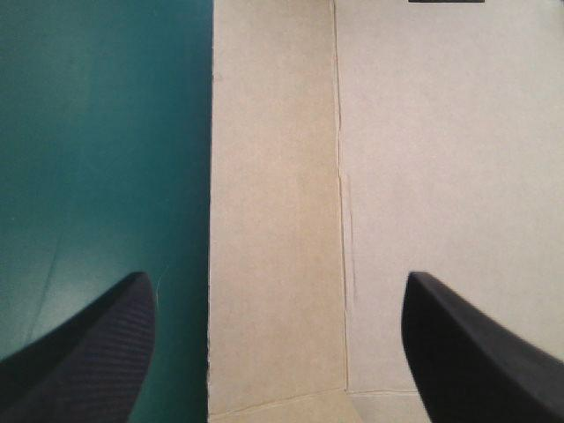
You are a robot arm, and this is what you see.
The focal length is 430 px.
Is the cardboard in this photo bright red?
No, it is tan-brown.

How much further along its pointing direction must the tool tip go to reach the level of the box at (441, 158)? Use a full sentence.
The box at (441, 158) lies ahead of the gripper tips, along the gripper axis, by 20.7 centimetres.

Lateral shift needed to align the end effector with the point at (98, 133)? Use a full sentence.
The left/right displacement of the point at (98, 133) relative to the tool tip is 12.8 centimetres to the left.

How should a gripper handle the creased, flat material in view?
Grasp it gently by an edge, without bending it.

Determine the axial distance between the fingertips and the point at (98, 133). Use a full sentence.
Only counting the approach direction, the point at (98, 133) is forward of the fingertip plane by 20.6 centimetres.

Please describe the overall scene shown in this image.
A large piece of plain brown cardboard with visible crease lines fills the centre and right of the view. To its left is a smooth, dark teal surface. Two dark, blurry gripper fingers extend into the frame from the bottom corners.

